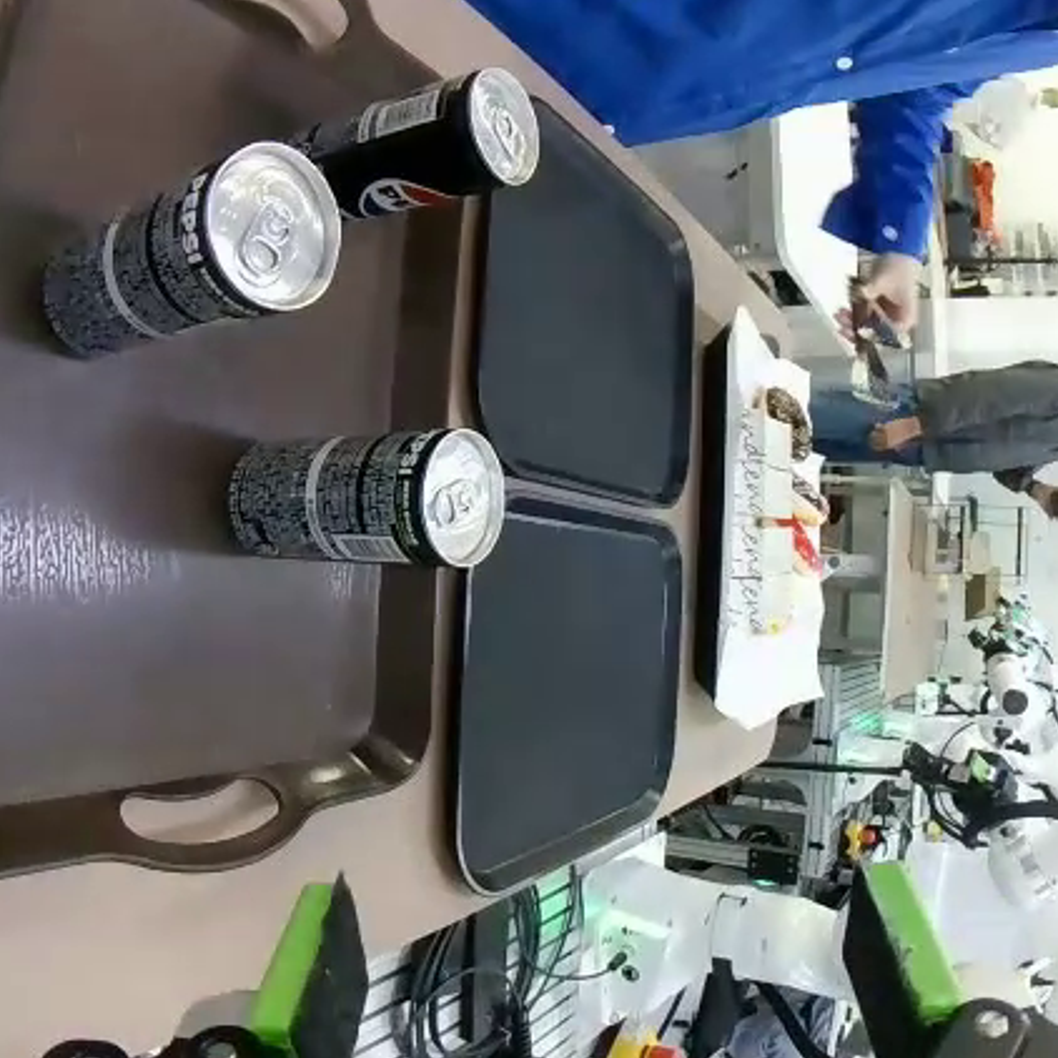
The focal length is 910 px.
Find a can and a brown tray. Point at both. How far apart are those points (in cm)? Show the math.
Can: at (417, 495), depth ≈ 31.3 cm
Brown tray: at (101, 658), depth ≈ 32.5 cm
Offset in the image plane ≈ 14.4 cm
Depth offset = 32.5 - 31.3 = 1.2 cm
Distance = √(offset in the image plane² + depth offset²) = √(14.4² + 1.2²) = 14.4 cm
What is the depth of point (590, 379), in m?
0.666
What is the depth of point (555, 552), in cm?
63.5
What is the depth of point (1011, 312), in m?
3.906
